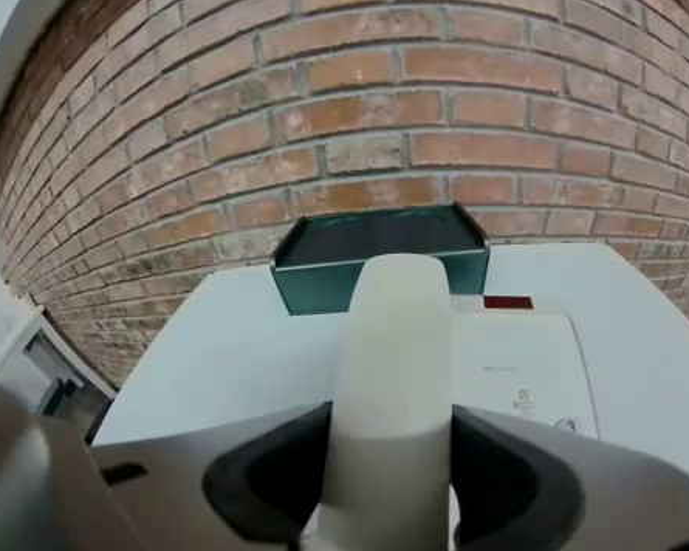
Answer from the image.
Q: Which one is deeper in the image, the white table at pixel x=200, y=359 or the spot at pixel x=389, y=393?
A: the white table
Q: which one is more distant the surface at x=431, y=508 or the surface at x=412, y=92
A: the surface at x=412, y=92
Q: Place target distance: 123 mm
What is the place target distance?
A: 123 mm
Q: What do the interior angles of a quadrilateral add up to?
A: The interior angles of a quadrilateral add up to 360 degrees.
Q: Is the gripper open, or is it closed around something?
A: Closed around an object
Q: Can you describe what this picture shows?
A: A gripper holds a long, pale object above a white table, with a dark green container and a flat white device in front of a brick wall.
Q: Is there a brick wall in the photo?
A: Yes, a brick wall fills the background.
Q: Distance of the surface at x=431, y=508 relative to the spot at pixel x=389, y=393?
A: 4.7 cm
